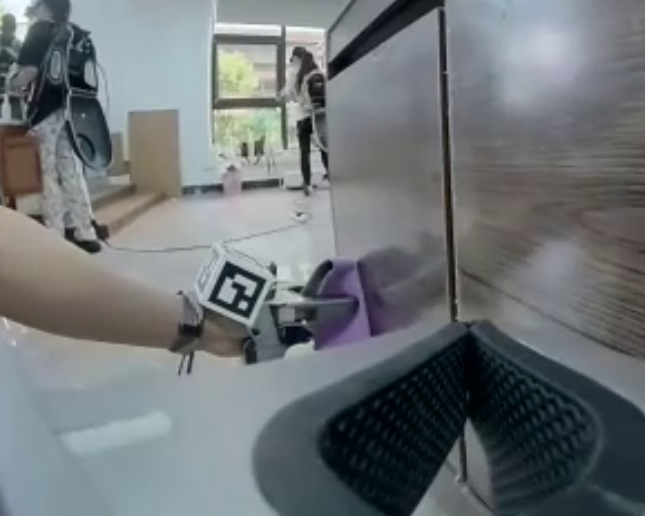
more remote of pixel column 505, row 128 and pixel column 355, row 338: pixel column 355, row 338
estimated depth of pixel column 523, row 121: 5.5 inches
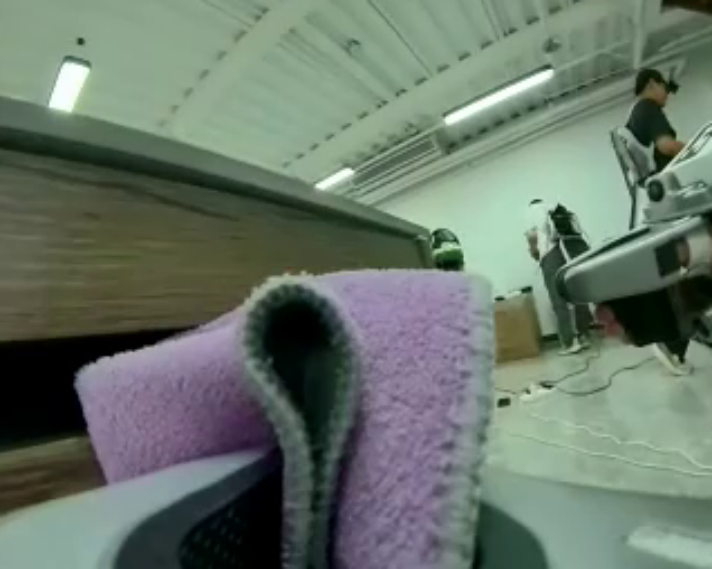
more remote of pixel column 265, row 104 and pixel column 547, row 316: pixel column 547, row 316
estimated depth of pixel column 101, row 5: 54.9 inches
